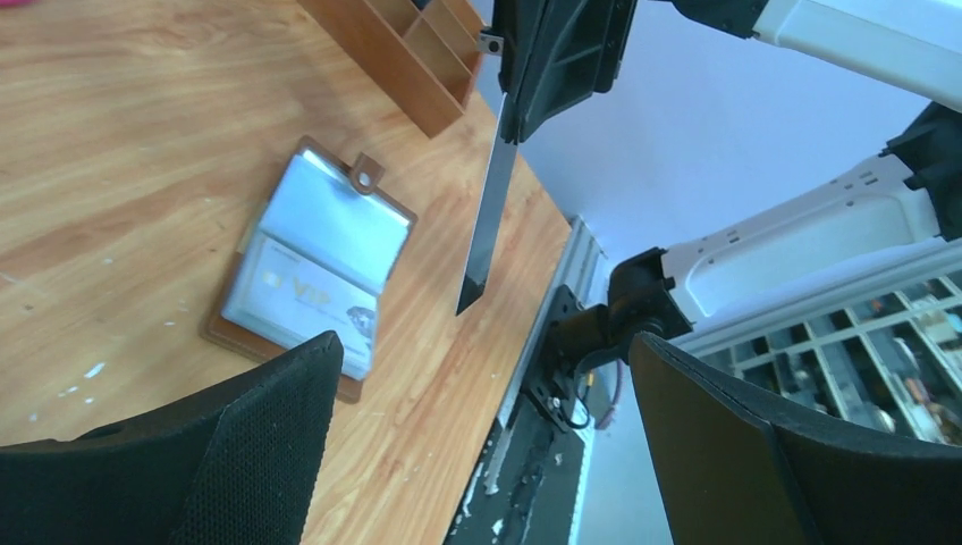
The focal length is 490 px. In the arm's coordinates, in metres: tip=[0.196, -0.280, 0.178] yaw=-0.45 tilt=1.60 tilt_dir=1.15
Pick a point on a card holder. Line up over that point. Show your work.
Card holder: at (221, 332)
Going straight down, the gripper lands at: (228, 472)
Offset right in the image ≈ -0.032 m
Offset up in the image ≈ 0.062 m
Image right, in the arm's axes = (cos(yaw), sin(yaw)) = (cos(-0.45), sin(-0.45)) = (0.900, -0.435)
Image up, in the arm's axes = (-sin(yaw), cos(yaw)) = (0.435, 0.900)
Move = offset right × image right + offset up × image up = -0.032 × (0.900, -0.435) + 0.062 × (0.435, 0.900) = (-0.002, 0.070) m
Target = tip + move = (0.196, -0.280) + (-0.002, 0.070) = (0.194, -0.210) m
Distance to move = √((-0.002)² + 0.070²) = 0.070 m
Already lined up (within 0.02 m)? 0.070 ≥ 0.02, so no
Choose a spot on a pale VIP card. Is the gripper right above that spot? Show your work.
Pale VIP card: at (298, 295)
Going straight down, the gripper lands at: (228, 472)
Offset right in the image ≈ -0.003 m
Offset up in the image ≈ 0.101 m
Image right, in the arm's axes = (cos(yaw), sin(yaw)) = (cos(-0.45), sin(-0.45)) = (0.900, -0.435)
Image up, in the arm's axes = (-sin(yaw), cos(yaw)) = (0.435, 0.900)
Move = offset right × image right + offset up × image up = -0.003 × (0.900, -0.435) + 0.101 × (0.435, 0.900) = (0.041, 0.092) m
Target = tip + move = (0.196, -0.280) + (0.041, 0.092) = (0.237, -0.188) m
Distance to move = √(0.041² + 0.092²) = 0.101 m
Lined up (within 0.02 m)? 0.101 ≥ 0.02, so no
